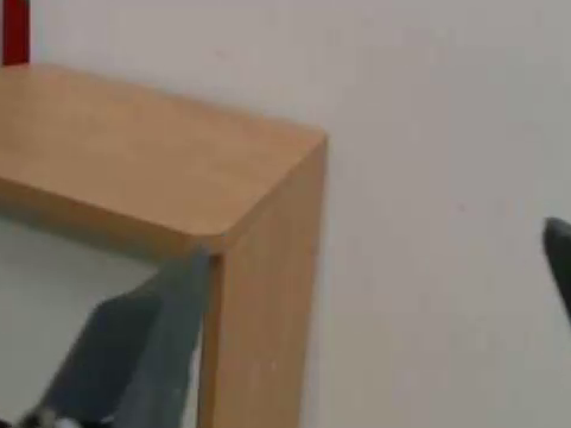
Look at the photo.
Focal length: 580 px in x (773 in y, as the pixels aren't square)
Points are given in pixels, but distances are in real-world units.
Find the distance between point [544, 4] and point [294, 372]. Roughly 17.8 inches.
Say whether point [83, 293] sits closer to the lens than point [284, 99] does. Yes.
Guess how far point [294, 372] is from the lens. Roughly 29.7 inches.
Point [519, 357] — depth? Roughly 28.9 inches.
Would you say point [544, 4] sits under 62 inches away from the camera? Yes.
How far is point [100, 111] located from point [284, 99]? Roughly 8.7 inches.
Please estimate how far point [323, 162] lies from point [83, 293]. Roughly 13.7 inches.
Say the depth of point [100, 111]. Roughly 26.0 inches.
